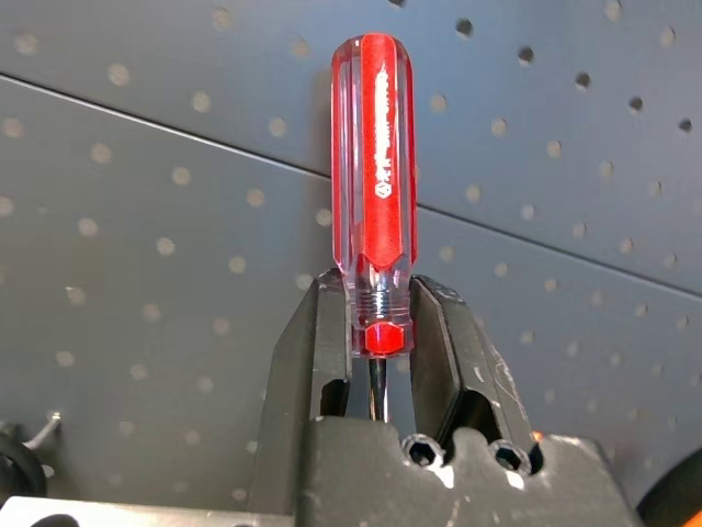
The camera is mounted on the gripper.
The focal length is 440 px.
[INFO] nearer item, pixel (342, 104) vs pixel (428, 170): pixel (342, 104)
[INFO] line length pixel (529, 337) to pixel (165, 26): 176 millimeters
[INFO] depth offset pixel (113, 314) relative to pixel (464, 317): 57 millimeters
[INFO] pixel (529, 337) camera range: 179 millimeters
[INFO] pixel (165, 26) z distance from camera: 138 millimeters
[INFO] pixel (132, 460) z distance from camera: 169 millimeters
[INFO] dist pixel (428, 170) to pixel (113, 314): 124 millimeters
